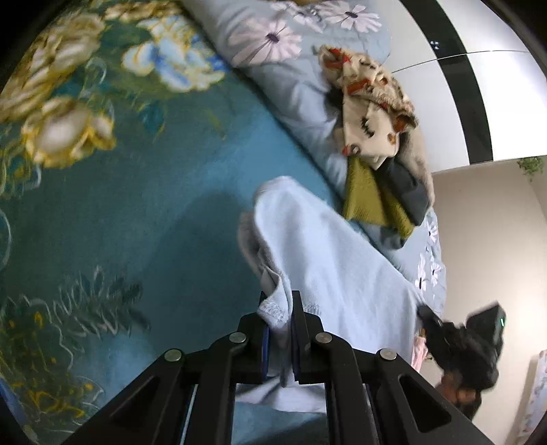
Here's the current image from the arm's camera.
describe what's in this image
A black gripper is at a white cloth on a teal floral bed cover, with a pile of assorted fabrics behind it and another dark gripper off to the right.
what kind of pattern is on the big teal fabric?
It has a floral pattern with yellow and pale blue flowers and leafy sprigs.
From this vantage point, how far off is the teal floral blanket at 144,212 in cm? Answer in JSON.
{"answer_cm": 18.4}
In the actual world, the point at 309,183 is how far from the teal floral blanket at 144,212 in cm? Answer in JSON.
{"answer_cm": 28.0}
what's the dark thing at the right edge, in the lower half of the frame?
It looks like another black robotic gripper, a bit blurry.
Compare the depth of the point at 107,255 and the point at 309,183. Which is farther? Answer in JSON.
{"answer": "point at 309,183"}
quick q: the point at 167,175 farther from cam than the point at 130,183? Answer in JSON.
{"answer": true}
